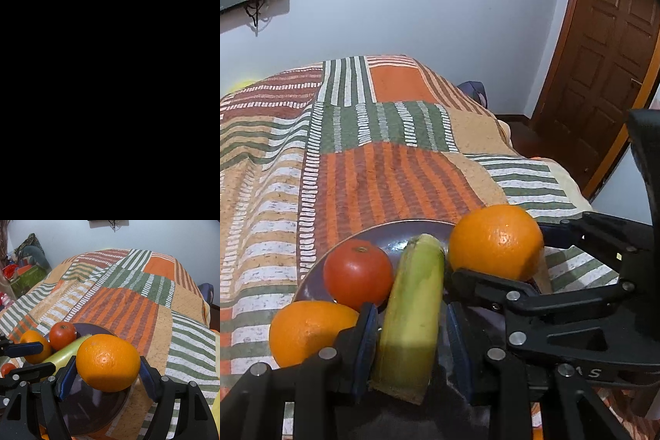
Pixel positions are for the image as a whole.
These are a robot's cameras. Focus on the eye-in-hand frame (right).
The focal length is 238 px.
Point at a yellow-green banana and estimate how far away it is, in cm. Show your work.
Position in the image: (412, 308)
Edges: (384, 310), (439, 323)
Apparent size = sqrt((439 - 384)^2 + (323 - 310)^2) = 57 px
Physical size: about 3.5 cm
Distance = focal length * physical size / apparent size = 238 * 3.5 / 57 = 14.6 cm
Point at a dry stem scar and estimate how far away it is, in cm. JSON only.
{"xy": [361, 249], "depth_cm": 15.5}
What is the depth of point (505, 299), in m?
0.11
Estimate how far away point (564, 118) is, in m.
1.41
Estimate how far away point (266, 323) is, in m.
0.15
